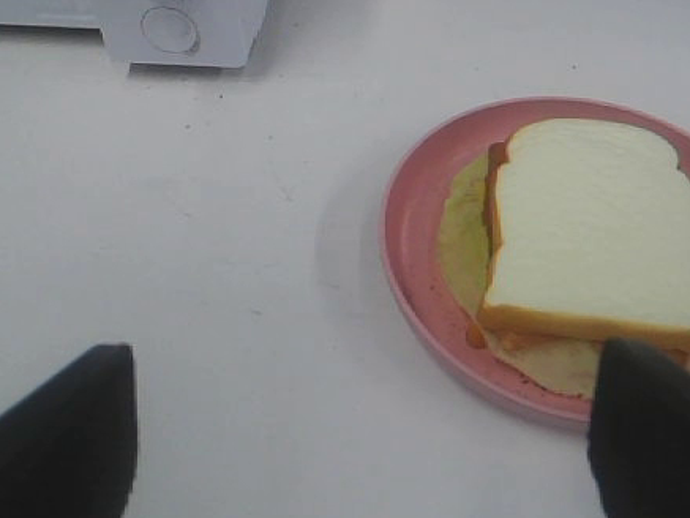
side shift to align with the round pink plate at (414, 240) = 3 centimetres right
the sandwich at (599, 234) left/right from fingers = 12 centimetres right
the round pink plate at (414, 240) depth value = 44 centimetres
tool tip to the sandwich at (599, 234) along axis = 26 centimetres
